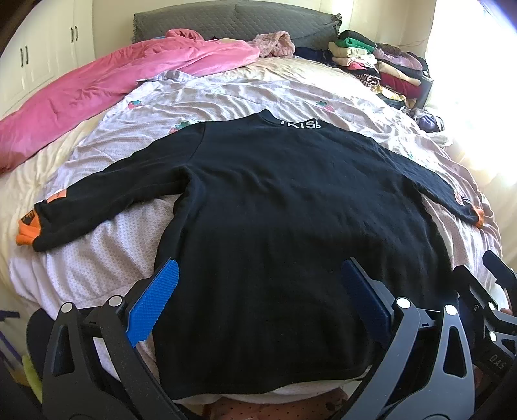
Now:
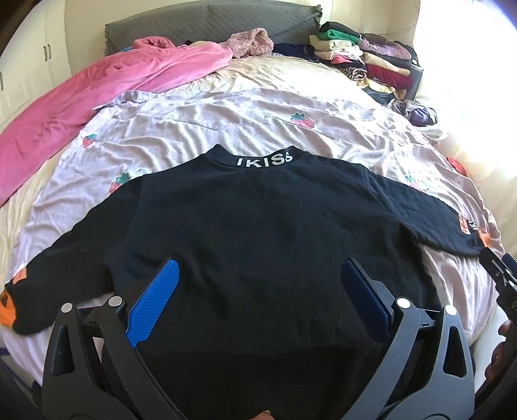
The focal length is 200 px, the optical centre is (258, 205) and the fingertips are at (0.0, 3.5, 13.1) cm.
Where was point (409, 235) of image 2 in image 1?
[410, 182]
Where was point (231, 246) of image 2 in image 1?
[282, 169]
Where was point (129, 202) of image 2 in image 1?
[194, 138]
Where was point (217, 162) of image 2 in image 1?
[266, 120]
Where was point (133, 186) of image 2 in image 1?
[198, 127]
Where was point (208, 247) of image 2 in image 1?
[264, 168]
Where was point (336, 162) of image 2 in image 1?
[353, 134]
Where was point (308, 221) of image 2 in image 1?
[336, 163]
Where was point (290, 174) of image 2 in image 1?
[320, 135]
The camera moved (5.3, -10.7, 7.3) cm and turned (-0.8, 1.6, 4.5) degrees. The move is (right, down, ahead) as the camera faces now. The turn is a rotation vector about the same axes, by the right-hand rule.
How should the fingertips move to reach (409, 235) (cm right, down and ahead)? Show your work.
In image 1: (410, 182)
Lens distortion: too large to triangulate
Depth ≈ 22.0 cm
Right of the camera ≈ 21.3 cm
Down from the camera ≈ 4.2 cm
From the fingertips = (right, down, depth) − fingertips = (21.3, 4.2, 22.0) − (0.0, 3.5, 13.1) = (21.3, 0.7, 8.9) cm
Is that point where the fingertips would close? no
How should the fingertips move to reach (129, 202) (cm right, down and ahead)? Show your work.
In image 1: (194, 138)
Lens distortion: too large to triangulate
Depth ≈ 23.6 cm
Right of the camera ≈ -18.0 cm
Down from the camera ≈ -0.4 cm
From the fingertips = (right, down, depth) − fingertips = (-18.0, -0.4, 23.6) − (0.0, 3.5, 13.1) = (-18.0, -3.9, 10.5) cm
Is that point where the fingertips would close? no
